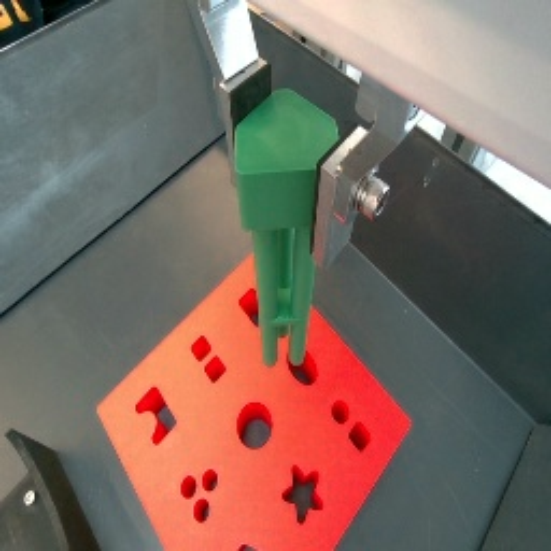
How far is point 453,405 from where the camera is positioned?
0.392 meters

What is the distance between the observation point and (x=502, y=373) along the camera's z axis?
38.8 centimetres

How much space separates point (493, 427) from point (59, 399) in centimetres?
50.9

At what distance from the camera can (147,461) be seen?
0.322 meters

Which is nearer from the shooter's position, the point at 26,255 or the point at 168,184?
the point at 26,255

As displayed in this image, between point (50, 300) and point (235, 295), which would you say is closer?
point (235, 295)

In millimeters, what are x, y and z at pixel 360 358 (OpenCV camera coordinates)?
(113, 77, 417)

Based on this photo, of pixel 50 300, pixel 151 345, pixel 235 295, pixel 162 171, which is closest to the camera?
pixel 235 295

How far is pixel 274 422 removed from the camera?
1.106ft

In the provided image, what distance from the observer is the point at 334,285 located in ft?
1.507

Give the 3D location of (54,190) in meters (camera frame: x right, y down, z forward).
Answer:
(-0.294, -0.087, 0.456)

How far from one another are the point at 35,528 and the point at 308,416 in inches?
11.53

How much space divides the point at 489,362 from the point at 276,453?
269 millimetres

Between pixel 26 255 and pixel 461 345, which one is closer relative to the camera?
pixel 461 345

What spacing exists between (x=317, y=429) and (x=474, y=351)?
21.9 centimetres

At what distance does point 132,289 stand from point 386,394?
0.337 metres

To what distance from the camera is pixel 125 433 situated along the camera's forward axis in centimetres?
33.3

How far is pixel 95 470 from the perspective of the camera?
0.364 meters

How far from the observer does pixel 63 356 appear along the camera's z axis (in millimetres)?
419

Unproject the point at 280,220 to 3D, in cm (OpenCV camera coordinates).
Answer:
(0.5, -1.7, 14.1)

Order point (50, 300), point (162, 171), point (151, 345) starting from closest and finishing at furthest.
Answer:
point (151, 345), point (50, 300), point (162, 171)

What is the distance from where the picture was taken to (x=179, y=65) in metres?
0.530

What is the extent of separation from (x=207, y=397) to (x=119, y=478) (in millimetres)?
122
